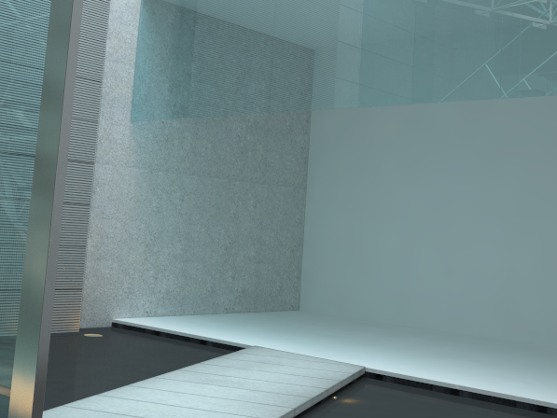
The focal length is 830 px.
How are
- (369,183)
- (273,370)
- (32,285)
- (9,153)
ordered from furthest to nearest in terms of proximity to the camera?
1. (369,183)
2. (273,370)
3. (9,153)
4. (32,285)

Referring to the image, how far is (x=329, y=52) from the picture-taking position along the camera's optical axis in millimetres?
5365

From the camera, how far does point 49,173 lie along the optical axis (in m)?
1.93

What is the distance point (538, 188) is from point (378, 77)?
2.35 m

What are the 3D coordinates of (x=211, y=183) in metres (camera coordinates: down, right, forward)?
(-0.23, -0.60, 7.41)

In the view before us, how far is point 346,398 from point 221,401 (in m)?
0.83

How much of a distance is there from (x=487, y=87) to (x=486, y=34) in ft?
1.01

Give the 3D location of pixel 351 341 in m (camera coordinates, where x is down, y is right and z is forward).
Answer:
(0.96, 0.53, 6.17)

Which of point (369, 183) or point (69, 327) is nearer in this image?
point (69, 327)

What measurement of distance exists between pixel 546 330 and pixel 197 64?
11.3 ft

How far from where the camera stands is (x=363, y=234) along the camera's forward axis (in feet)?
26.0

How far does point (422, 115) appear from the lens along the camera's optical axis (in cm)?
755

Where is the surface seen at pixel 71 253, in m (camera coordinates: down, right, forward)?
(0.32, -1.51, 6.12)

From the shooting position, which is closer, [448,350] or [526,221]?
[448,350]

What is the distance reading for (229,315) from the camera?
744 centimetres

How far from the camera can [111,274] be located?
6628mm

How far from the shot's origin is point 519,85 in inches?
176

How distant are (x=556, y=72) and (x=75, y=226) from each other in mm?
3570

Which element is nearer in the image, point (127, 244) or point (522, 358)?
point (522, 358)

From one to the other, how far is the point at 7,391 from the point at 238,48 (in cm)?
427

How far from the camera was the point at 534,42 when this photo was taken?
4.43 metres

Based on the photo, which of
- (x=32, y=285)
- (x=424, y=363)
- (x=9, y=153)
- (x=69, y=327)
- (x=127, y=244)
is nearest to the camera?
(x=32, y=285)

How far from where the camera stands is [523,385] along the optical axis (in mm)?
4732
